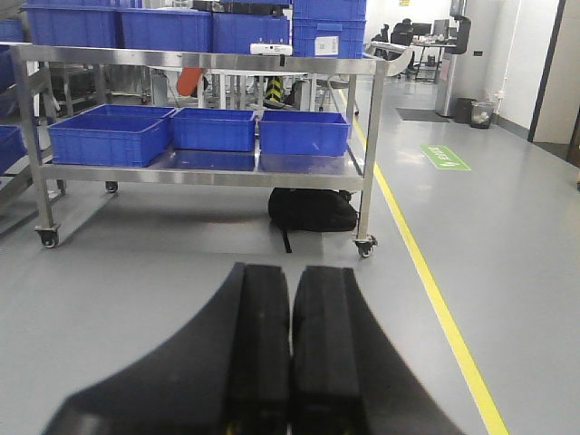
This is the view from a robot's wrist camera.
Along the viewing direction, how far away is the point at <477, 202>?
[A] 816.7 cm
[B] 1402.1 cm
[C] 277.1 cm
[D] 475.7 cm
[C] 277.1 cm
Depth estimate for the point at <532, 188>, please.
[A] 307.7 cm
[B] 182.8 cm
[A] 307.7 cm
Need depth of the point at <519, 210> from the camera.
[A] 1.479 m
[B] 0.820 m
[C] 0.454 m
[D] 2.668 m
[D] 2.668 m
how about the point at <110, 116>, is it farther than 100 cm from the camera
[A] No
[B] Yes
[B] Yes
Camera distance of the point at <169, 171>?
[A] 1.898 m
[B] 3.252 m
[A] 1.898 m
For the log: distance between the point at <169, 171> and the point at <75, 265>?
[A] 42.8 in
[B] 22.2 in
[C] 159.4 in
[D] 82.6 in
[B] 22.2 in
